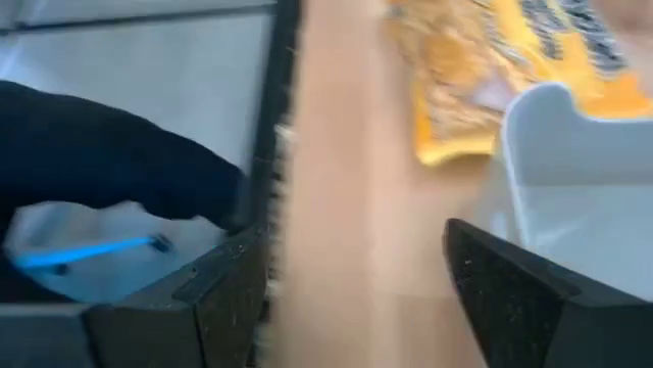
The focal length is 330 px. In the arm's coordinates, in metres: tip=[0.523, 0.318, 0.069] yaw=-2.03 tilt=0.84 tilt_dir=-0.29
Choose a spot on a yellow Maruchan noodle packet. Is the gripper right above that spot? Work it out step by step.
Yellow Maruchan noodle packet: pixel (532, 41)
Spot straight below the gripper: (372, 280)
Error right in the image ≈ 0.107 m
Error up in the image ≈ 0.138 m
Image right, in the arm's axes = (cos(yaw), sin(yaw)) = (cos(-2.03), sin(-2.03)) = (-0.443, -0.896)
Image up, in the arm's axes = (-sin(yaw), cos(yaw)) = (0.896, -0.443)
Move = error right × image right + error up × image up = 0.107 × (-0.443, -0.896) + 0.138 × (0.896, -0.443) = (0.076, -0.157) m
Goal = tip + move = (0.523, 0.318) + (0.076, -0.157) = (0.599, 0.161) m
Length of the move = √(0.076² + (-0.157)²) = 0.174 m
Lined up (within 0.02 m)? 0.174 ≥ 0.02, so no
